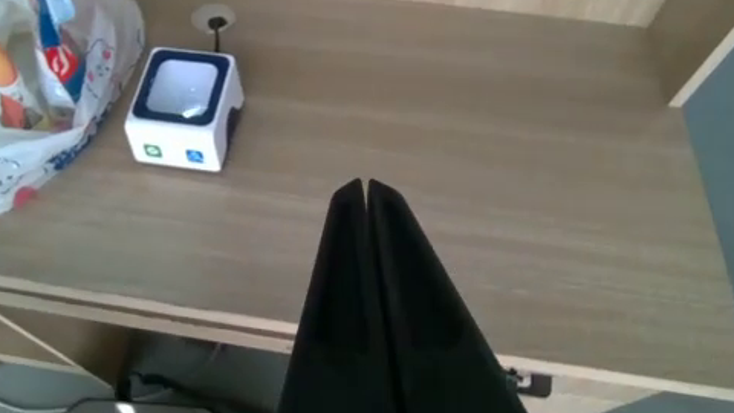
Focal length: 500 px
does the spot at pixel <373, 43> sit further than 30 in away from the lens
No
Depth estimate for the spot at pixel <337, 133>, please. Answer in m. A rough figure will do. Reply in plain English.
Measured from the camera, the spot at pixel <337, 133> is 0.57 m away.
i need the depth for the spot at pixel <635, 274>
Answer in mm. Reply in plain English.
The spot at pixel <635, 274> lies at roughly 514 mm from the camera.
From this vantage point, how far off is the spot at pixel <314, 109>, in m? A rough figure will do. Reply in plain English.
The camera is separated from the spot at pixel <314, 109> by 0.59 m.
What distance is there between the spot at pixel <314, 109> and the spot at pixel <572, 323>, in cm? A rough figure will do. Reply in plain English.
The direct distance between the spot at pixel <314, 109> and the spot at pixel <572, 323> works out to 35 cm.
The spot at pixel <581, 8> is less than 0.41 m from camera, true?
No
